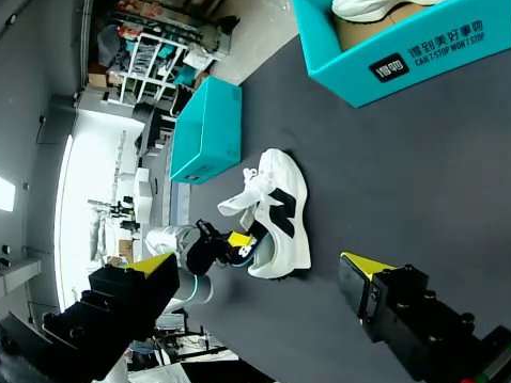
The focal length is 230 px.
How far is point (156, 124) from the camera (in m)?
3.488
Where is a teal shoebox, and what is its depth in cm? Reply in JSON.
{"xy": [400, 62], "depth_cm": 25.3}
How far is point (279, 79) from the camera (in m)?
0.610
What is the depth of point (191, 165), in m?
0.728
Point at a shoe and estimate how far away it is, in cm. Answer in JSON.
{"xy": [275, 187], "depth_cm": 46.1}
